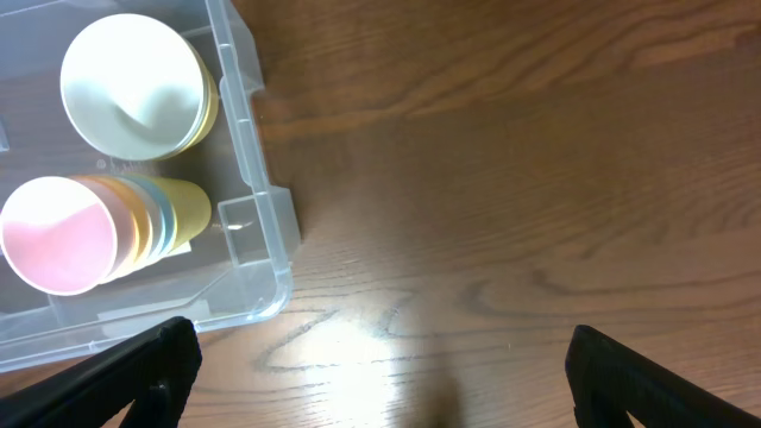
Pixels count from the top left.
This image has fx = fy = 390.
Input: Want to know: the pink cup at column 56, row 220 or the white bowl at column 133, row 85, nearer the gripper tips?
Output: It would be the pink cup.
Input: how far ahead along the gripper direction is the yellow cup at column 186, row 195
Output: Something like 0.249 meters.
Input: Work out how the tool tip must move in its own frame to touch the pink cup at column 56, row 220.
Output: Using the gripper's own axes, the move from the fingertips to the pink cup at column 56, row 220 is 0.204 meters left, 0.034 meters down and 0.144 meters forward.
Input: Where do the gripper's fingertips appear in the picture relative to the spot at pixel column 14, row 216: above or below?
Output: The gripper's fingertips appear below the spot at pixel column 14, row 216 in the picture.
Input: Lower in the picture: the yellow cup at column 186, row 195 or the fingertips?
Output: In the picture, the fingertips appear lower than the yellow cup at column 186, row 195.
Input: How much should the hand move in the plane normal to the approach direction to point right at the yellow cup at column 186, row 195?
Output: To center the yellow cup at column 186, row 195 on the tool axis, the gripper moves 0.174 meters left and 0.059 meters down.
